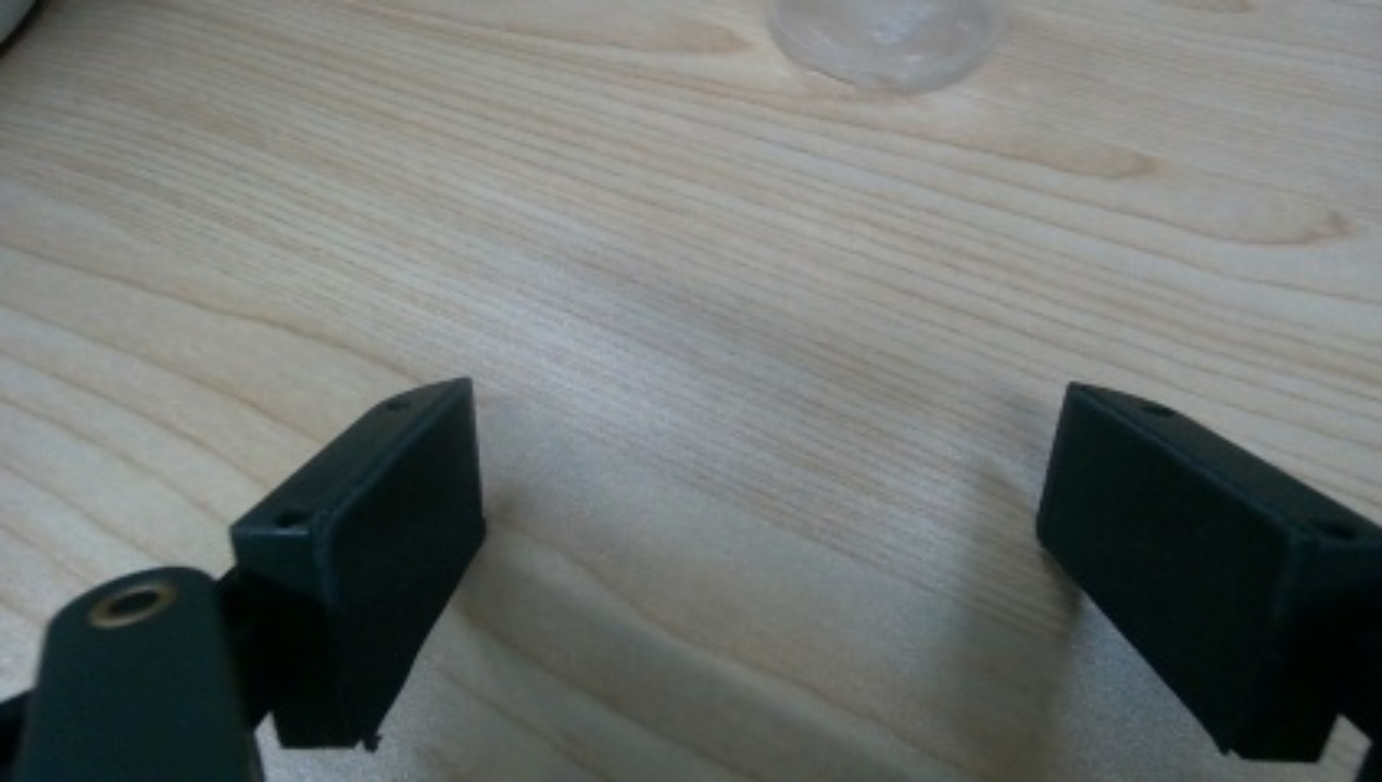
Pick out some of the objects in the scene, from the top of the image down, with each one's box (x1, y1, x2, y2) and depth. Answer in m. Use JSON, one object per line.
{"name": "dark object", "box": [0, 381, 486, 782], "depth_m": 0.067}
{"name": "dark object", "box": [1036, 384, 1382, 759], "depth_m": 0.069}

